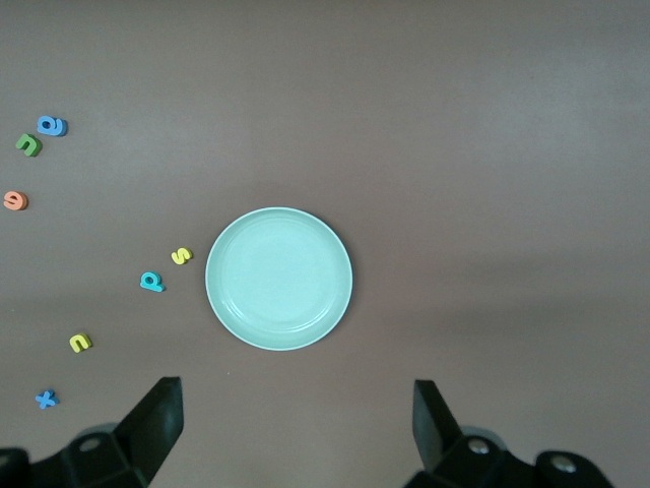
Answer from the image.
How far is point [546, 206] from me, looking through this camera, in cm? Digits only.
53.5
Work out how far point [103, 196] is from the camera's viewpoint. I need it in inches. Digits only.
21.4
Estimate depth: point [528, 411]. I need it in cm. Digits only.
58.0
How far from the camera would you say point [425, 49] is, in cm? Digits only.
50.7
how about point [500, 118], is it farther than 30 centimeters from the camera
Yes.
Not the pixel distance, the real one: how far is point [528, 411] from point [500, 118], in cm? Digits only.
42.6
